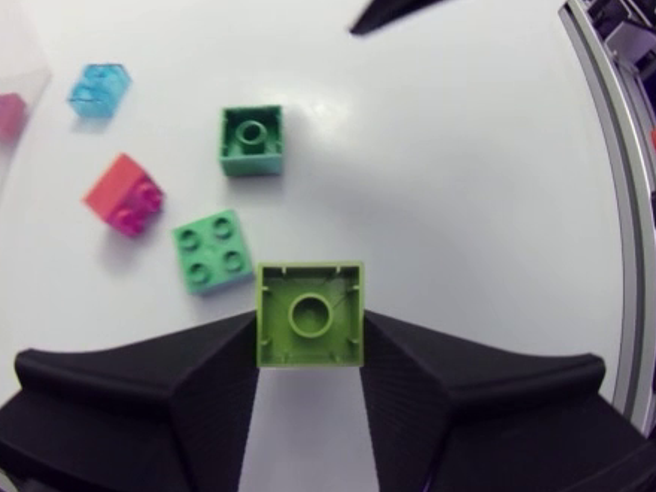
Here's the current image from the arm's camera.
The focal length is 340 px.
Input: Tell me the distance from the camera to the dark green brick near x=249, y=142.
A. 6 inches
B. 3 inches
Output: A.
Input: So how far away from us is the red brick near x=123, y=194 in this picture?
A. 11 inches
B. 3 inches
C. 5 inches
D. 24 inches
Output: C.
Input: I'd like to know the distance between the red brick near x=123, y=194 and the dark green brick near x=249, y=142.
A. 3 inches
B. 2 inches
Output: A.
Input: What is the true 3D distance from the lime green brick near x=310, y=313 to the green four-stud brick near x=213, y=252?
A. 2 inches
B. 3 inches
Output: B.
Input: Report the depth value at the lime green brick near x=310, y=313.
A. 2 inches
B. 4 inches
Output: B.
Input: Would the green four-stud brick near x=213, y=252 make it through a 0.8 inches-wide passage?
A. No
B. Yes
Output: A.
